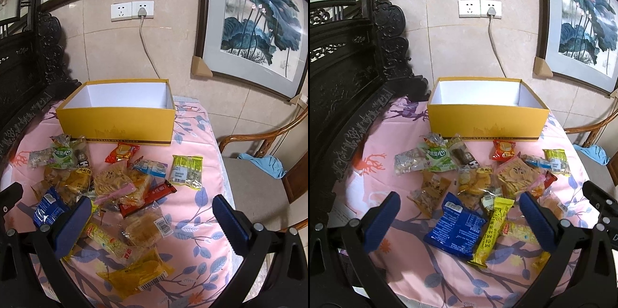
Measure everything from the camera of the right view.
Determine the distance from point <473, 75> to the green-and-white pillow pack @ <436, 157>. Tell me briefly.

Best guess: 45.1 cm.

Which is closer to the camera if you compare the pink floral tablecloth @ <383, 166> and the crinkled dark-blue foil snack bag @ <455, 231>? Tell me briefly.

Closer: the crinkled dark-blue foil snack bag

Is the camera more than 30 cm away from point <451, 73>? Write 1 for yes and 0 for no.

1

